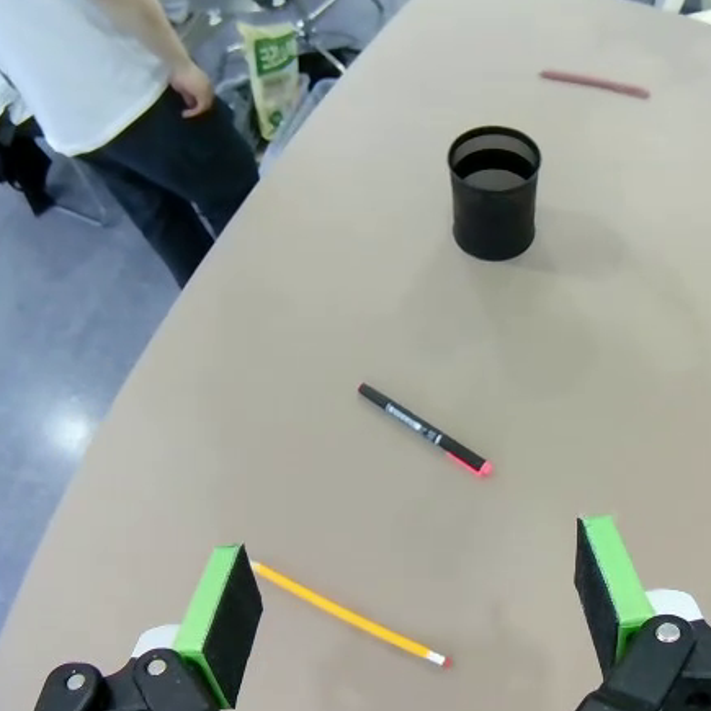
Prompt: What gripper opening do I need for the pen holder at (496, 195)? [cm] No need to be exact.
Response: 7 centimeters

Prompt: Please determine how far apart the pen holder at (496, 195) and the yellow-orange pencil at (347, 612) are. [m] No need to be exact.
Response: 0.36 meters

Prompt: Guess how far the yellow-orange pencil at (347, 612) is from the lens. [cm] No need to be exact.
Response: 43 centimeters

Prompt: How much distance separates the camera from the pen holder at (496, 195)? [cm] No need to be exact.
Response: 48 centimeters

